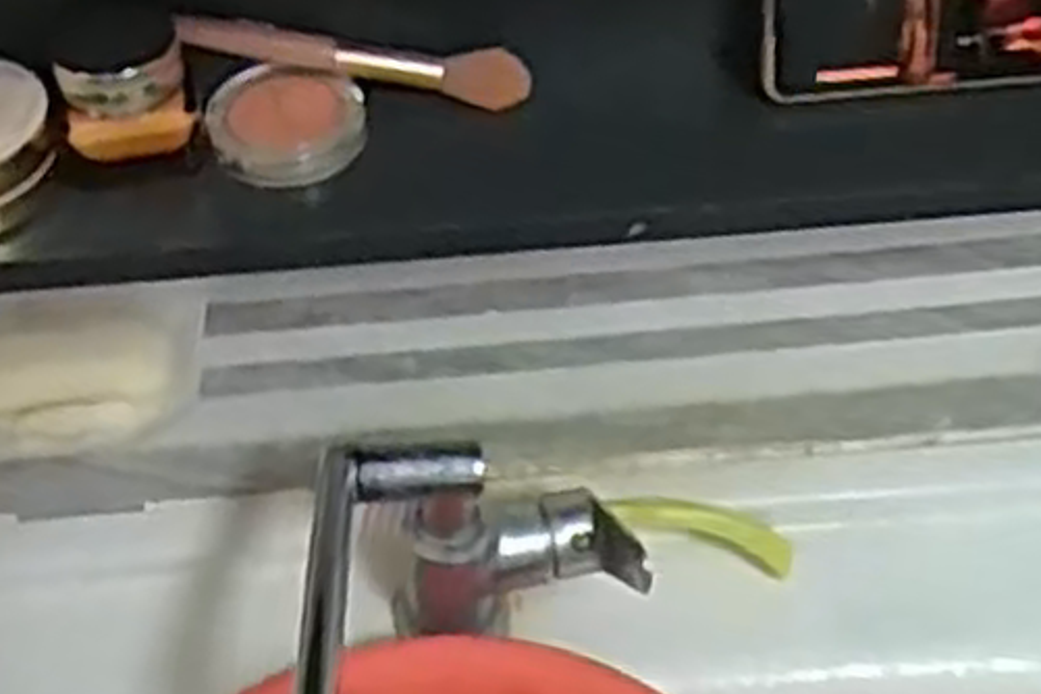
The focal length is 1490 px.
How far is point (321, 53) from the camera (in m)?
0.544
